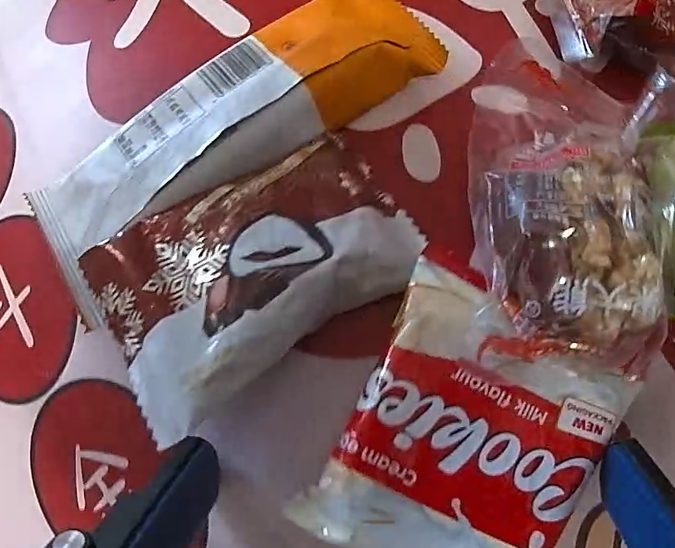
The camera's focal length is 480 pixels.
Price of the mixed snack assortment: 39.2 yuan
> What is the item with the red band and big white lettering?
It is a packet of milk flavour cookies.
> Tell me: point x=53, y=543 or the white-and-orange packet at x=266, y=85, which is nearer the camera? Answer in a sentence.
It looks like point x=53, y=543 is nearer.
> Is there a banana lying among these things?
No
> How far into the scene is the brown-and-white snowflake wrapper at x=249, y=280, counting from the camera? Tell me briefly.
About 10.9 cm.
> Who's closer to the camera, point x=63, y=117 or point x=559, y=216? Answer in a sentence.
Point x=559, y=216 is the nearer one.
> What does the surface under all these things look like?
Pale pink with red printed shapes
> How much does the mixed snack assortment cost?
39.2 yuan
